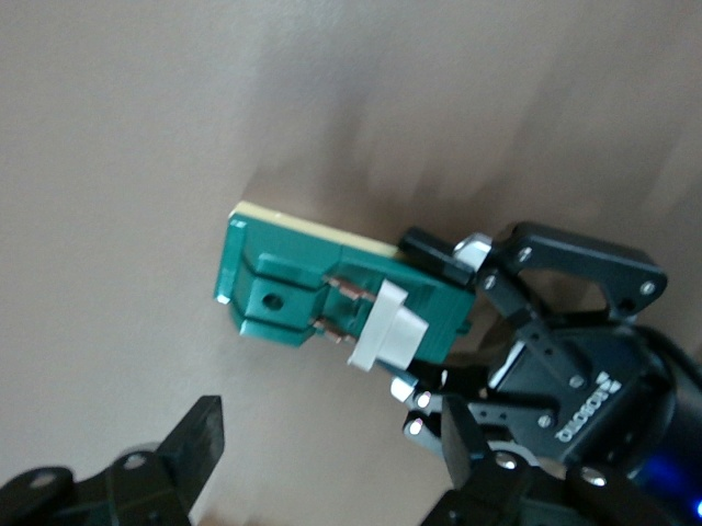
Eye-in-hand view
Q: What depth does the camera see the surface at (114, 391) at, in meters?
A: roughly 0.252 meters
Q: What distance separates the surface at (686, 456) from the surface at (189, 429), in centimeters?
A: roughly 18.2 centimeters
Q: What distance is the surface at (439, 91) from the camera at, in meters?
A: roughly 0.185 meters
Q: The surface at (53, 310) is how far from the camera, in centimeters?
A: roughly 22.8 centimeters
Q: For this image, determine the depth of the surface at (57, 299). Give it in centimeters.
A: roughly 22.5 centimeters
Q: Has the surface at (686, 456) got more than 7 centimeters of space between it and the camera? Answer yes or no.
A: yes
